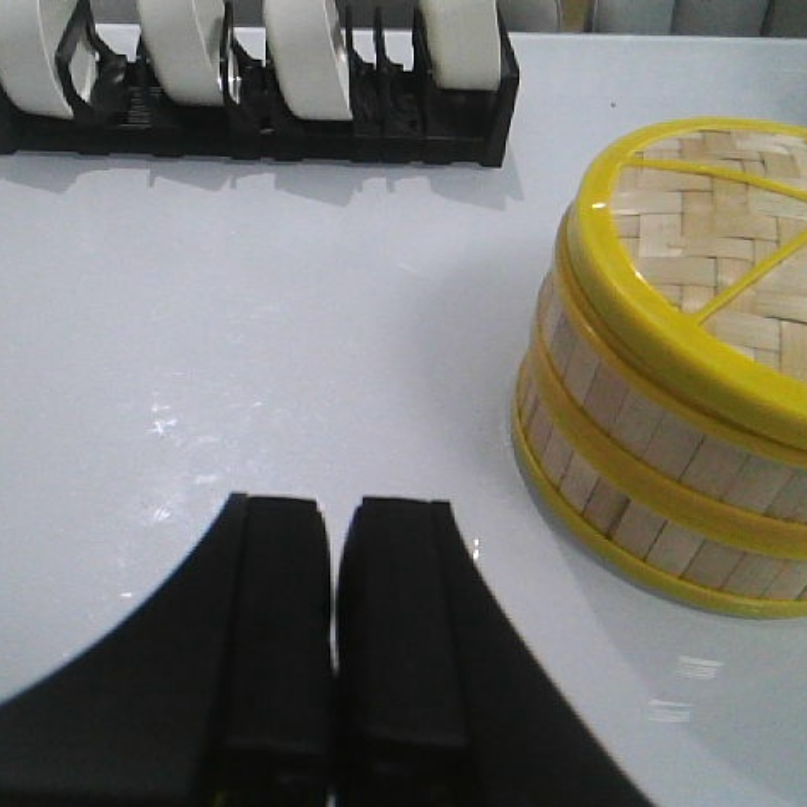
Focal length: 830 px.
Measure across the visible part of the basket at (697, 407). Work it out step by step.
True size ≈ 24.6 cm
Edge pixels: (696, 120), (696, 603)
Size in the image = 603 - 120 = 483 px
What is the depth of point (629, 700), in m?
0.38
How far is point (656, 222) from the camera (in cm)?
37.5
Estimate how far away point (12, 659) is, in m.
0.38
